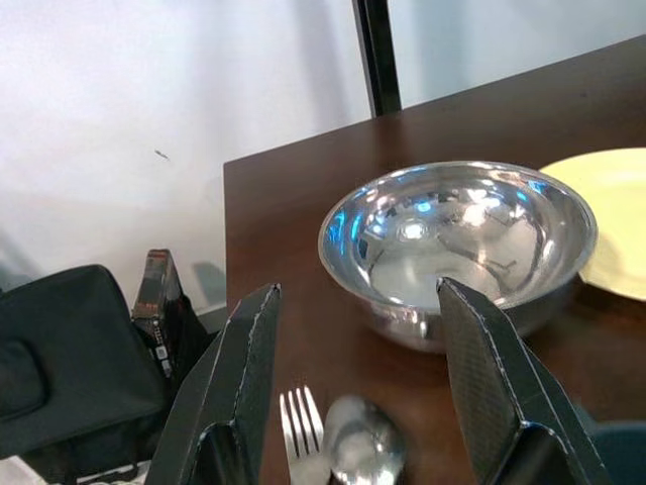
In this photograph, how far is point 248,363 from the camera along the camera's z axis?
0.077m

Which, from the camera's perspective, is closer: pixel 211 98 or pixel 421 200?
pixel 421 200

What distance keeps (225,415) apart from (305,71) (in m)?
0.922

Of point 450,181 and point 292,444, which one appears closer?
point 292,444

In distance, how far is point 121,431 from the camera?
0.873m

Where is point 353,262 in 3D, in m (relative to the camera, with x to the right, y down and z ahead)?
(0.018, 0.014, 0.283)

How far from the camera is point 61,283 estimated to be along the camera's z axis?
0.792 meters

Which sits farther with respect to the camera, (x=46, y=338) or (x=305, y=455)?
(x=46, y=338)

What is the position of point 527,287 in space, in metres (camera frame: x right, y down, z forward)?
(0.121, 0.027, 0.249)

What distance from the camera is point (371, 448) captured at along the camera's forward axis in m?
0.210

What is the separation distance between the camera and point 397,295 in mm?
272

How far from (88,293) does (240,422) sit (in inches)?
33.41

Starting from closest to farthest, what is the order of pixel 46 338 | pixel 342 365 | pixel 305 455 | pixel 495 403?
pixel 495 403 → pixel 305 455 → pixel 342 365 → pixel 46 338

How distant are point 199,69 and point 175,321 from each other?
538 mm

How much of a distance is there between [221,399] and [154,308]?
0.823m

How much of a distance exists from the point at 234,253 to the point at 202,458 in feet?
1.184

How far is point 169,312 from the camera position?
2.834 ft

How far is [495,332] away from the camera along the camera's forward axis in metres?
0.080

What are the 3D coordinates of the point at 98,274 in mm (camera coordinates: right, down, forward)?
(-439, 61, 780)

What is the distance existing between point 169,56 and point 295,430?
822 millimetres

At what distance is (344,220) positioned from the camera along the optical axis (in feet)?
0.984

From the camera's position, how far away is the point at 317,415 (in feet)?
0.794

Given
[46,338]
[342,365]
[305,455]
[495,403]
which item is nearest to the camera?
[495,403]
